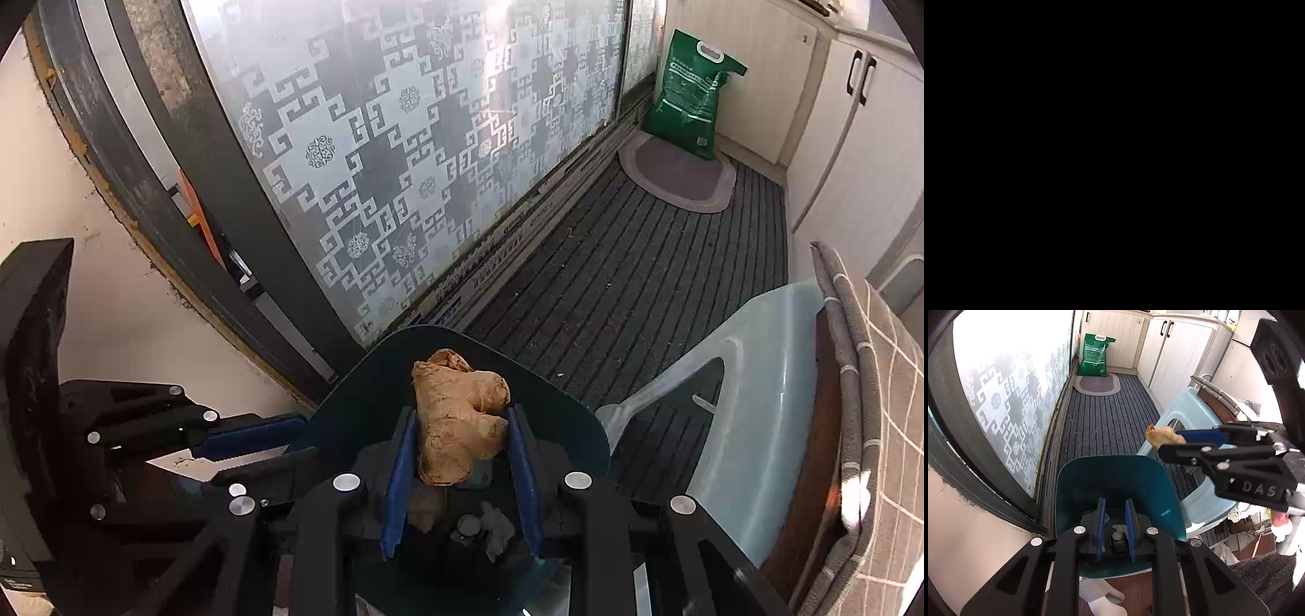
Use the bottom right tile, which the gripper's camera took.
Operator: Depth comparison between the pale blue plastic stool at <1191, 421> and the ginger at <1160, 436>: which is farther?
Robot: pale blue plastic stool
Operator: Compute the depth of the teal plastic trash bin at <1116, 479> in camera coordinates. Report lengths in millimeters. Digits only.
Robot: 362
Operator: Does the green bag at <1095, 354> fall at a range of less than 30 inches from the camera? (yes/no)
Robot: no
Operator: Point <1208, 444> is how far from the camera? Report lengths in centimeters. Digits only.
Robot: 9.0
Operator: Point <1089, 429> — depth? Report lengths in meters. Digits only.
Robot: 0.720
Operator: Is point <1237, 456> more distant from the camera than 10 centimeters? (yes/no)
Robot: no
